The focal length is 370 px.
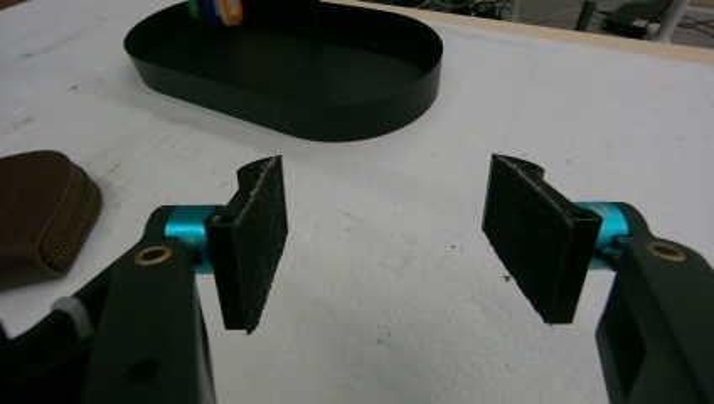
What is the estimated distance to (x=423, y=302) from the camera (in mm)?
169

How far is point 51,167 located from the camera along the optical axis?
0.21 metres

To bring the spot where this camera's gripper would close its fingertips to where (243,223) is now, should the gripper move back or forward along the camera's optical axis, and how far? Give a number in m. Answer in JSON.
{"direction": "back", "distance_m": 0.035}

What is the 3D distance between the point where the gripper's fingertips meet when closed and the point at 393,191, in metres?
0.11

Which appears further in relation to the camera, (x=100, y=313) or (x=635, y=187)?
(x=635, y=187)

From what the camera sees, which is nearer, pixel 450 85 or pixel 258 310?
pixel 258 310

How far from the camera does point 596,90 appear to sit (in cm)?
27.5

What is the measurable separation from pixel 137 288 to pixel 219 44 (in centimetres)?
37.3

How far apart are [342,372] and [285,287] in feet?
0.17

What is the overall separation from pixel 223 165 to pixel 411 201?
0.13 metres

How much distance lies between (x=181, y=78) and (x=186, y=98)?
0.80 inches

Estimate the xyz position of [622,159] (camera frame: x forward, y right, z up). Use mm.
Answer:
(224, 164, 26)

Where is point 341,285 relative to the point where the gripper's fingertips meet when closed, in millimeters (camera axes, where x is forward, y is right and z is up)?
(66, -16, -34)

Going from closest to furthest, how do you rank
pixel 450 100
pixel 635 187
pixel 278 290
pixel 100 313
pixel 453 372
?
pixel 100 313
pixel 453 372
pixel 278 290
pixel 635 187
pixel 450 100

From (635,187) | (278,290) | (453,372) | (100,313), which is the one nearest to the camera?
(100,313)

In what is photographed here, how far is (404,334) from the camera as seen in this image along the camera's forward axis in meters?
0.16

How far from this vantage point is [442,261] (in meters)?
0.18

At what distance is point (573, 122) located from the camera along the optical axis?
25.1cm

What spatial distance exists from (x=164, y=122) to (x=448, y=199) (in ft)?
0.74

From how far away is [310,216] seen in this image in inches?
8.24

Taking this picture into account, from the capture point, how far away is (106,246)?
0.671 ft

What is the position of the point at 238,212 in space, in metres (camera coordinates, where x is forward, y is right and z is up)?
(0.078, -0.025, -0.002)

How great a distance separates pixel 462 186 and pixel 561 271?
0.14 m

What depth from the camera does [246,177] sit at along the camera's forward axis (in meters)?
0.10

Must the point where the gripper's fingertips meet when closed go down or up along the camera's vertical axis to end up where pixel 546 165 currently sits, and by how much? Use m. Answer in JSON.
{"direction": "up", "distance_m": 0.028}

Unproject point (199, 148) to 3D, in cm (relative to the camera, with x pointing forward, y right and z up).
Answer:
(25.9, -11.1, 3.7)

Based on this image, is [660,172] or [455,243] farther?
[660,172]
